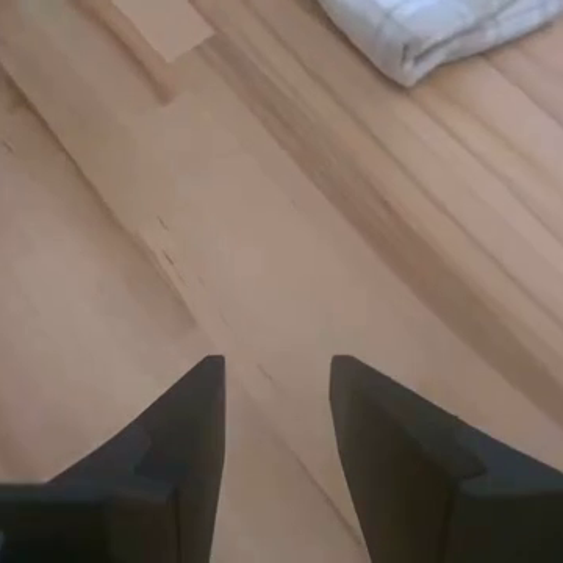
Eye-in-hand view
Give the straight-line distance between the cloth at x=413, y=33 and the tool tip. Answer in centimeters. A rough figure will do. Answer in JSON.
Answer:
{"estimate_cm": 26}
